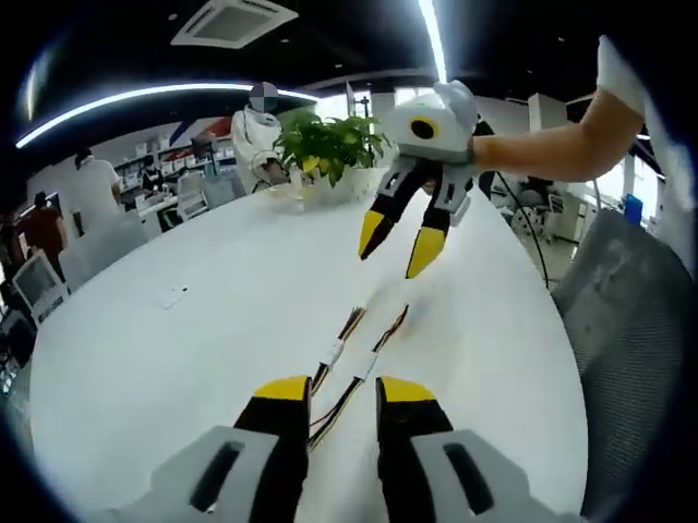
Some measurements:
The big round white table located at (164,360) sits 20.3 centimeters from the camera.
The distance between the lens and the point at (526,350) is 18.6 centimeters.
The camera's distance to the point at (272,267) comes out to 38.8 centimeters.
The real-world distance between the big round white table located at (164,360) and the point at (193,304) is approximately 11.6 centimeters.
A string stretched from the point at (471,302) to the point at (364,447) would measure 22.0 centimeters.
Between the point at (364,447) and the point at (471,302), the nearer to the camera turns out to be the point at (364,447).
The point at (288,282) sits 34.1 centimeters from the camera.
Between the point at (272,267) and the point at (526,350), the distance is 39.7 centimeters.
